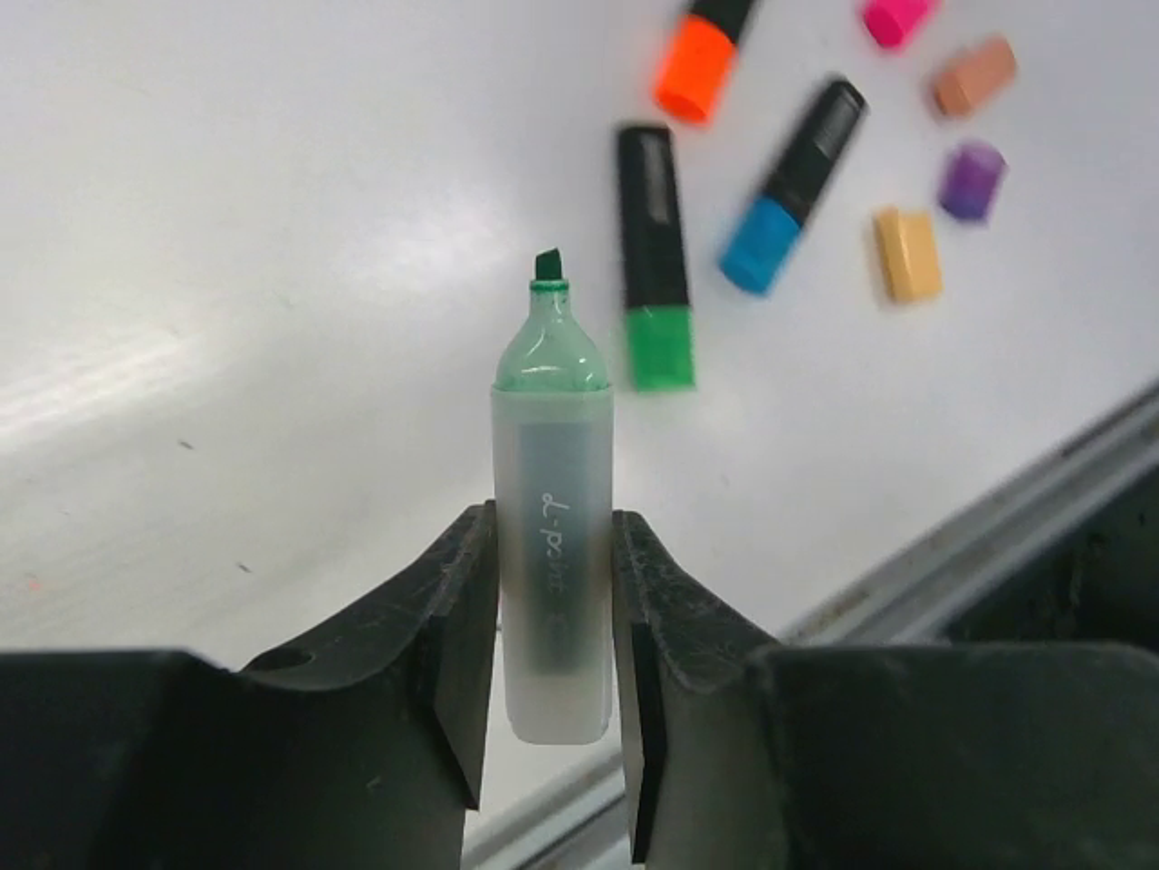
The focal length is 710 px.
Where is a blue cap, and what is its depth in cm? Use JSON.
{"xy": [757, 249], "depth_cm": 28.9}
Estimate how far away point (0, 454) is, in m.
0.21
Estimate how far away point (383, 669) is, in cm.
6.5
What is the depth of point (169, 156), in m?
0.22
